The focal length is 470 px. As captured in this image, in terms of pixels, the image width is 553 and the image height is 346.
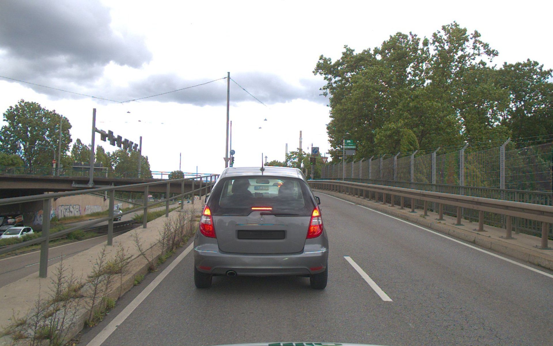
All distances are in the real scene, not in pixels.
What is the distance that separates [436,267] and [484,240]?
3.18 meters

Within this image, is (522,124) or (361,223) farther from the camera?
(522,124)

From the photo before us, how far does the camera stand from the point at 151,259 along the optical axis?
7.11 m

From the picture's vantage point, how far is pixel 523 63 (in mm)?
57997

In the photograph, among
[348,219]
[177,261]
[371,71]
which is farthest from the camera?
[371,71]

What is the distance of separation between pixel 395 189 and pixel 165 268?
13.7 meters

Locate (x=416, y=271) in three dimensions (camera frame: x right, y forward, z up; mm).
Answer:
(2155, 7378, -1528)

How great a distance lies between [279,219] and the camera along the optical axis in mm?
5696

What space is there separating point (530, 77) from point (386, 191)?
156 feet

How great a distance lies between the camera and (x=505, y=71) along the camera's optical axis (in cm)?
5805

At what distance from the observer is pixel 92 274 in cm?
611

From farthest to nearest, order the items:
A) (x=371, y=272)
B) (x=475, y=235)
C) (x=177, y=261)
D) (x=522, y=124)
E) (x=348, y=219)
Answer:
(x=522, y=124)
(x=348, y=219)
(x=475, y=235)
(x=177, y=261)
(x=371, y=272)

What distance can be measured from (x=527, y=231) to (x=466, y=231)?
59.2 inches

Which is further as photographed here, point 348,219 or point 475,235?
point 348,219

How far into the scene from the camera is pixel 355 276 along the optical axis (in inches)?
274

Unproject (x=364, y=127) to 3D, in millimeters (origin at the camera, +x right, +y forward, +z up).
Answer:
(6677, 37128, 3223)

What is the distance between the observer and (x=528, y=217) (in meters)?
9.50

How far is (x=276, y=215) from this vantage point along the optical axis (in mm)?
5677

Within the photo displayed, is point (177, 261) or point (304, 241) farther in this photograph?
point (177, 261)

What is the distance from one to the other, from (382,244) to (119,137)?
194ft

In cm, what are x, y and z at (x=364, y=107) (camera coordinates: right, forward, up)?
(659, 3666, 470)

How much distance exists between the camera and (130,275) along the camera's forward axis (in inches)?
227

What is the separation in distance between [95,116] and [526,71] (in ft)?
177
